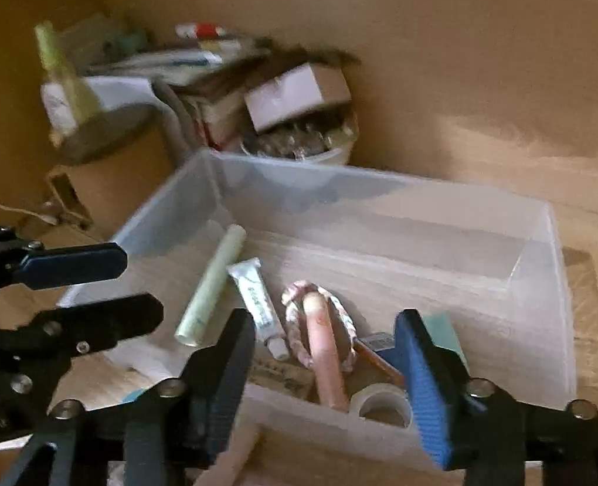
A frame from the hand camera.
camera range to the spot at x=206, y=435: 6.8 centimeters.
camera range to the spot at x=493, y=329: 21.5 centimeters.
camera range to the spot at x=547, y=40: 20.7 centimeters.
camera range to the spot at x=342, y=241: 28.0 centimeters.
camera range to the spot at x=216, y=254: 27.5 centimeters.
